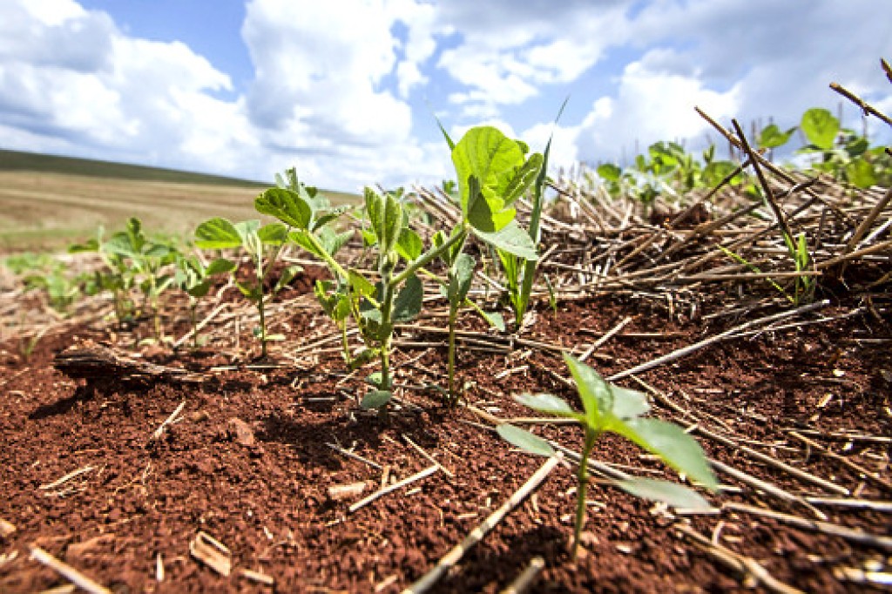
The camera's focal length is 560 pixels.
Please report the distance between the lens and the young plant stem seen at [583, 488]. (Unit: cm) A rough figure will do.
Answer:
~21 cm
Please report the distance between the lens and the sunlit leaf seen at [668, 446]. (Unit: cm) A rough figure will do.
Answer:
~19 cm
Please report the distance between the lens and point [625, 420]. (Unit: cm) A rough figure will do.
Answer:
~20 cm
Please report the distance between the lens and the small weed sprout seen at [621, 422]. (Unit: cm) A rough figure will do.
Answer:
~19 cm
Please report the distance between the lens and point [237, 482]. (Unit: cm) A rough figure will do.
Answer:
~28 cm
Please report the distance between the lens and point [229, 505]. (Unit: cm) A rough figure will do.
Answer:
~26 cm
